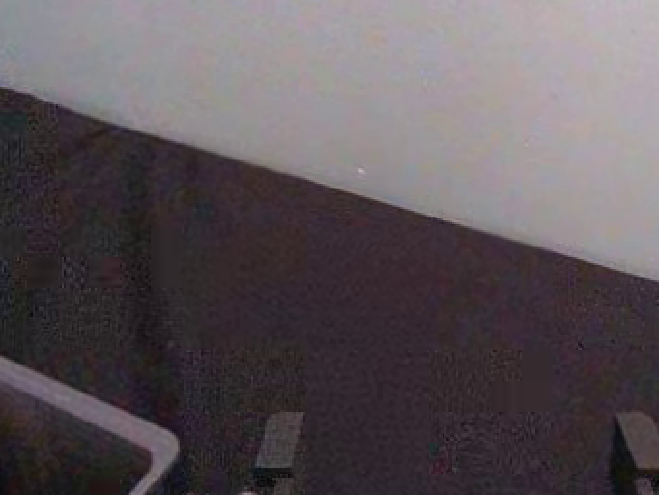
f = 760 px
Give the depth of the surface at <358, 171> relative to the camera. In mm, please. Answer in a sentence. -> The picture puts the surface at <358, 171> at a depth of 450 mm.
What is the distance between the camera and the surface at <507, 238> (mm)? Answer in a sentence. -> From the lens, the surface at <507, 238> is about 411 mm away.
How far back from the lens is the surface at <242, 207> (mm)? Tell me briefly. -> The camera depth at the surface at <242, 207> is 430 mm.
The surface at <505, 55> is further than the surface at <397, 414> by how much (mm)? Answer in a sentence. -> The front-to-back separation from the surface at <397, 414> back to the surface at <505, 55> is 55 mm.
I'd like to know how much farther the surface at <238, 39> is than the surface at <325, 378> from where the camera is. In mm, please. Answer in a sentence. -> The depth of the surface at <238, 39> minus the depth of the surface at <325, 378> comes out to 111 mm.
